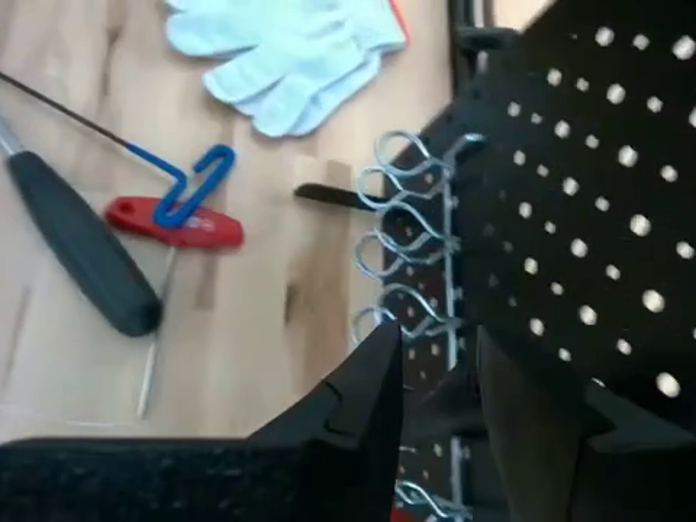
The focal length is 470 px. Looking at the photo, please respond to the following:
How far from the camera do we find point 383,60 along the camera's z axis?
0.40 metres

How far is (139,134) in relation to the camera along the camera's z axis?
31.0cm

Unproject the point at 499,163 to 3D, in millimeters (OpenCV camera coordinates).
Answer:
(71, -46, 213)

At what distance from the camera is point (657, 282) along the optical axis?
13.6 centimetres

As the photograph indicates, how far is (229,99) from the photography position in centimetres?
33.0

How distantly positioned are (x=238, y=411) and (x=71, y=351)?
9.4cm

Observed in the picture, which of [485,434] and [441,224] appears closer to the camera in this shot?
[485,434]

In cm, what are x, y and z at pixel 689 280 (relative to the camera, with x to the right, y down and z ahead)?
(10.0, 0.6, 12.7)

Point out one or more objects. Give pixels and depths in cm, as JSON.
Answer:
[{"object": "black-handled screwdriver", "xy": [80, 238], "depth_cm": 25.8}]

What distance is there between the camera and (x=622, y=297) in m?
0.15

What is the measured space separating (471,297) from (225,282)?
0.16 meters

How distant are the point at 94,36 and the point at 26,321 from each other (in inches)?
7.25

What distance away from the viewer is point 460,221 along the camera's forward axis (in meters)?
0.23

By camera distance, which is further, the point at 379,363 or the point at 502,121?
the point at 502,121

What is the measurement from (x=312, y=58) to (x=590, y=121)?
247mm

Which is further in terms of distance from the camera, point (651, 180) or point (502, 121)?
point (502, 121)

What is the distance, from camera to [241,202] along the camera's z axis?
321 millimetres

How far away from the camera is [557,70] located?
18.6cm
